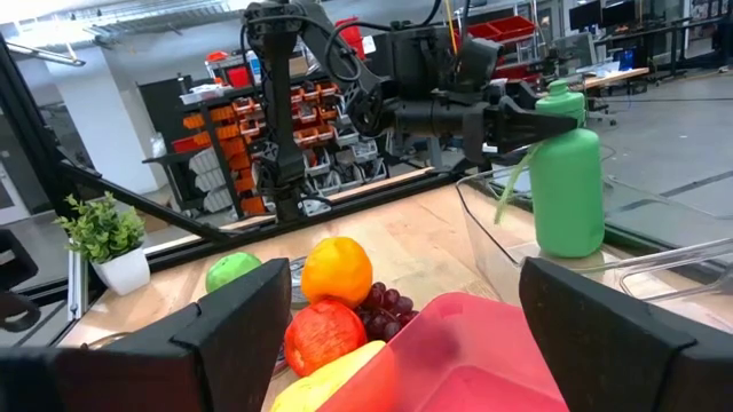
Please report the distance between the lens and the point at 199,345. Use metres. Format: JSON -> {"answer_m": 0.060}
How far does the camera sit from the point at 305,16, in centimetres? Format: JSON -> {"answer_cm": 51.8}
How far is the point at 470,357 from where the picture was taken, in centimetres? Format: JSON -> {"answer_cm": 31.0}
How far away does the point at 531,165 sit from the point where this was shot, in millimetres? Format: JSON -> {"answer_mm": 415}
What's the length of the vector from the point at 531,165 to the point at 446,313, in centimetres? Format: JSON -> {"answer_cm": 21.2}
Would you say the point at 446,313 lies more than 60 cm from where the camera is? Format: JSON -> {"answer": false}
